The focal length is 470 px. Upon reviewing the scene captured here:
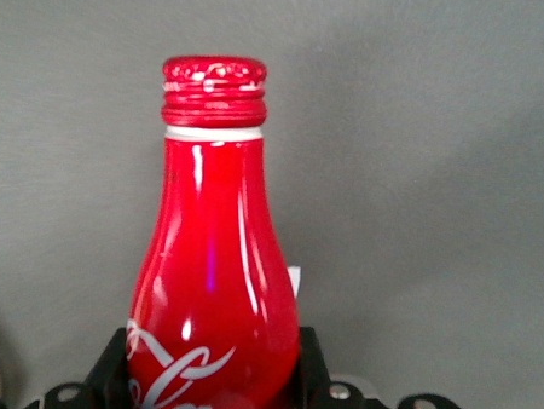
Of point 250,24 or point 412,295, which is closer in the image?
point 250,24

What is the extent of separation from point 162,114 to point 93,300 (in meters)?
0.117

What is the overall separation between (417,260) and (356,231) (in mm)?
30

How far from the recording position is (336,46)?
7.28 inches

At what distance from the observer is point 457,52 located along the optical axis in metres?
0.188

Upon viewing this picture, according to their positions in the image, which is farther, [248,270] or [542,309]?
[542,309]

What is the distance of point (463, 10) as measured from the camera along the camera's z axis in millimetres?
185

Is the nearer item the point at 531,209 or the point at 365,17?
the point at 365,17

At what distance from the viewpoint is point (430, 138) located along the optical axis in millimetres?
195

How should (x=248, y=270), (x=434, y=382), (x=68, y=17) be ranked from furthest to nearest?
(x=434, y=382) → (x=68, y=17) → (x=248, y=270)

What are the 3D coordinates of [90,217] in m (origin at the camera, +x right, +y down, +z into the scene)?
(-0.078, 0.005, 0.194)

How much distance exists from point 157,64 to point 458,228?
143 mm

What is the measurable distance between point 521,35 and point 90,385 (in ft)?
0.645

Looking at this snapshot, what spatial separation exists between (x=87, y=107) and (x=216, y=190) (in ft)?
0.319

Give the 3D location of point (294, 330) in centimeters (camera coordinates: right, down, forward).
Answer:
(0.6, 3.6, 13.3)

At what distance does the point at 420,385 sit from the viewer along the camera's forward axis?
21.9 cm

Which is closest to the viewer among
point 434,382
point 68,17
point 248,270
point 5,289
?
point 248,270

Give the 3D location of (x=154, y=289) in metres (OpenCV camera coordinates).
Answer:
(-0.031, 0.023, 0.123)

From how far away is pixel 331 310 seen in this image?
20.8 centimetres

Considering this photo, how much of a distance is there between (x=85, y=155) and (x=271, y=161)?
7.8 cm

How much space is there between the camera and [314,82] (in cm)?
18.7

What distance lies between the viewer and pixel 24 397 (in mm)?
211

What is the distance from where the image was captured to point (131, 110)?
186mm
